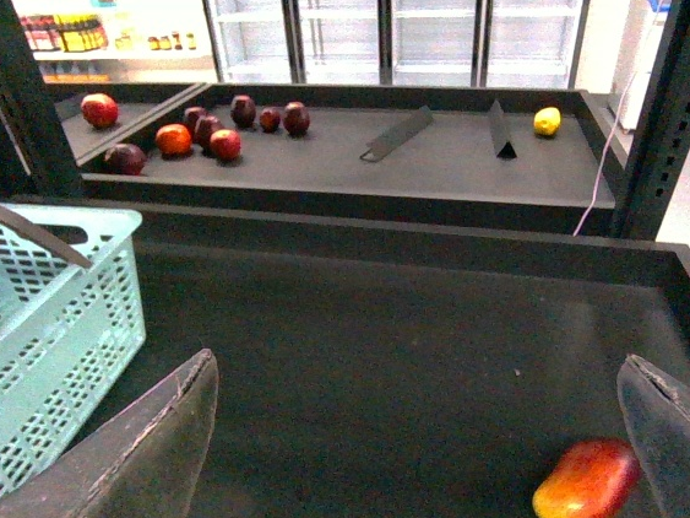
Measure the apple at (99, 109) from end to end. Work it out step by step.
True size ≈ 10.1 cm
Endpoints: (99, 93), (99, 128)
Apparent size = 128 - 93 = 35 px
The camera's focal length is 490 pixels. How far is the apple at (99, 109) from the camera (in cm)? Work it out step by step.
Depth = focal length * true size / apparent size = 490 * 10.1 / 35 = 141.4 cm
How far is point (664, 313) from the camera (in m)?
0.709
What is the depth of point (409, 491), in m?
0.489
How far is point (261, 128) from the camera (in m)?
1.414
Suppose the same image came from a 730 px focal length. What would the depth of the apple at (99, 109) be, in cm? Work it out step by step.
Depth = focal length * true size / apparent size = 730 * 10.1 / 35 = 210.7 cm
